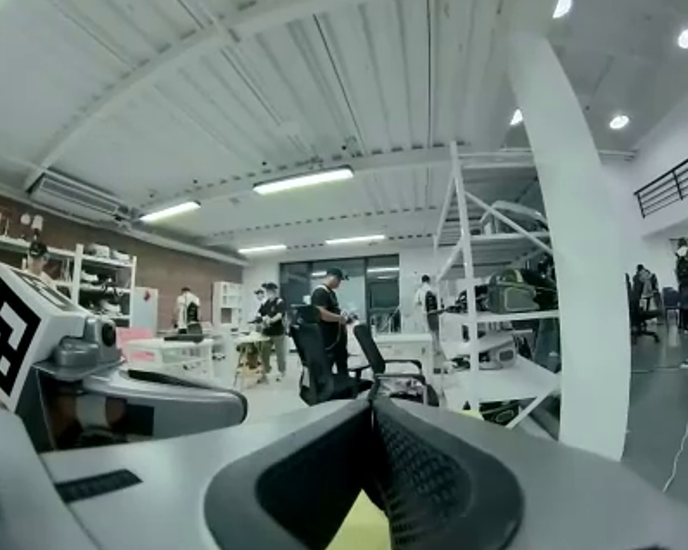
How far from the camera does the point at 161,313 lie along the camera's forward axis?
4.493m

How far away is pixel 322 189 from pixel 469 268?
120.01 inches

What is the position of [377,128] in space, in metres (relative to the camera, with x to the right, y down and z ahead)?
(0.323, -1.509, 2.467)

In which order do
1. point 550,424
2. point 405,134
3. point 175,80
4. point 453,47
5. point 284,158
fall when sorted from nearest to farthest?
point 550,424, point 453,47, point 175,80, point 405,134, point 284,158

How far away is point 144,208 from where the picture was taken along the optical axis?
3.949m

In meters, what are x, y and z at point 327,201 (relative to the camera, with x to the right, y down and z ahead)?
(-0.283, -1.216, 4.256)

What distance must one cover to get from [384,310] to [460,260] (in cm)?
326.6

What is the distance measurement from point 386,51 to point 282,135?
141.7cm

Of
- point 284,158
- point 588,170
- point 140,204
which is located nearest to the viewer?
point 588,170

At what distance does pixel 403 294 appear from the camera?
497.4 centimetres

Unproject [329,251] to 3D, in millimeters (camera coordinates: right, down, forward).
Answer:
(-301, -470, 5286)

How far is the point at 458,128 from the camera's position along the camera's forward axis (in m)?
2.372

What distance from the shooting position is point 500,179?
1403 millimetres

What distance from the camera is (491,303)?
1412 mm

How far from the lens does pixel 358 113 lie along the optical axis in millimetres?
2249

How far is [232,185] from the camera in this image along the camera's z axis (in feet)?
11.390

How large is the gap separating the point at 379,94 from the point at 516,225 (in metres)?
1.681

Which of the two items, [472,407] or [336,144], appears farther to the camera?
[336,144]

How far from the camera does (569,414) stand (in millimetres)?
868

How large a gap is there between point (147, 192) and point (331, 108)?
10.663ft

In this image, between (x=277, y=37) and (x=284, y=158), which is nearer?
(x=277, y=37)

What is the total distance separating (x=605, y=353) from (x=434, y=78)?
2.244 m
